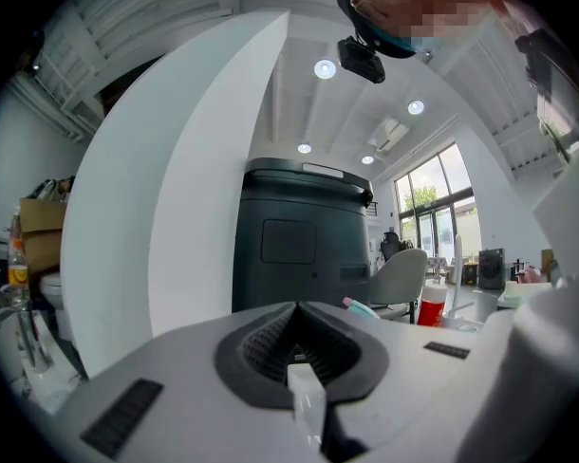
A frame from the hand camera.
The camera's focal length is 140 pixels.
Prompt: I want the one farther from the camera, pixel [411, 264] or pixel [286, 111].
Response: pixel [286, 111]

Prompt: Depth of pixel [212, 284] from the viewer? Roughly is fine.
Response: 0.2 m

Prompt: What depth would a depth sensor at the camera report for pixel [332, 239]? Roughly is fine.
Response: 0.4 m

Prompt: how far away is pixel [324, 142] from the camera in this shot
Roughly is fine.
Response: 5.2 m

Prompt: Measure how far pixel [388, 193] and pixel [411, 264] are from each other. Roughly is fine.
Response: 6.5 m

